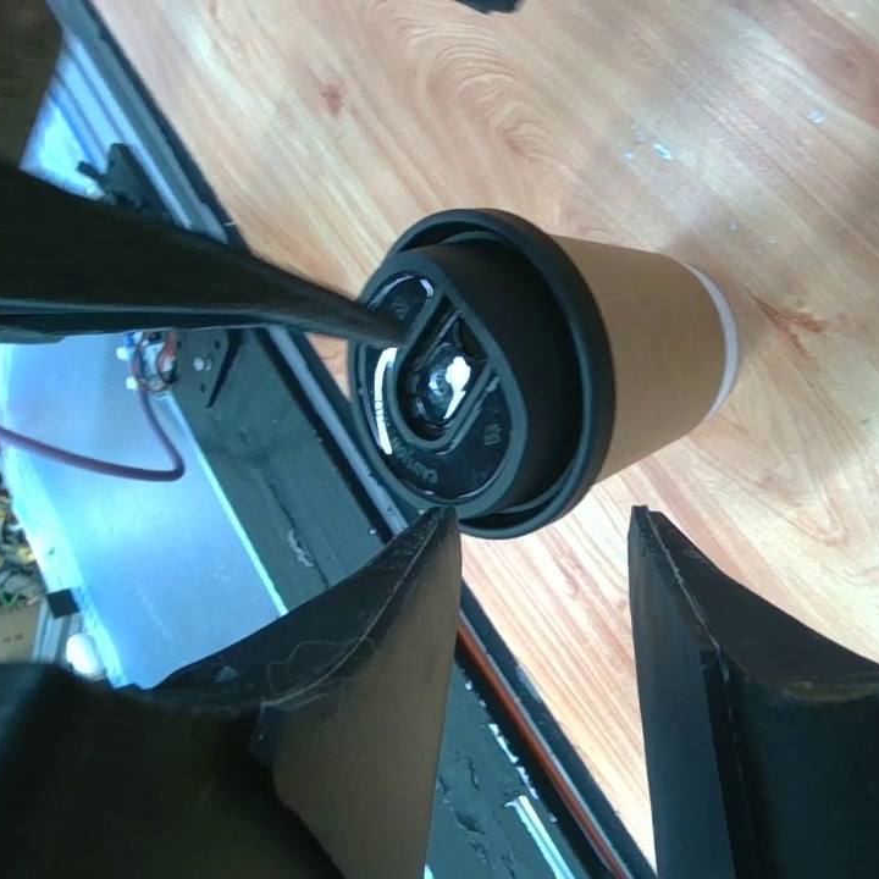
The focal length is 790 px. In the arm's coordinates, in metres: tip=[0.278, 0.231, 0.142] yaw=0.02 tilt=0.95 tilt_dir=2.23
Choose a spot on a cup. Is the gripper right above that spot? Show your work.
Cup: at (560, 368)
Spot straight below the gripper: (815, 433)
Gap right in the picture ~ -0.020 m
Gap up in the picture ~ 0.027 m
Picture right, in the arm's axes = (cos(yaw), sin(yaw)) = (cos(0.02), sin(0.02)) = (1.000, 0.020)
Picture up, in the arm's axes = (-sin(yaw), cos(yaw)) = (-0.020, 1.000)
Move = gap right * picture right + gap up * picture up = -0.020 * (1.000, 0.020) + 0.027 * (-0.020, 1.000) = (-0.021, 0.027) m
Goal = tip + move = (0.278, 0.231) + (-0.021, 0.027) = (0.257, 0.258) m
Length of the move = sqrt((-0.021)**2 + 0.027**2) = 0.034 m
Lined up (within 0.02 m)? 0.034 >= 0.02, so no
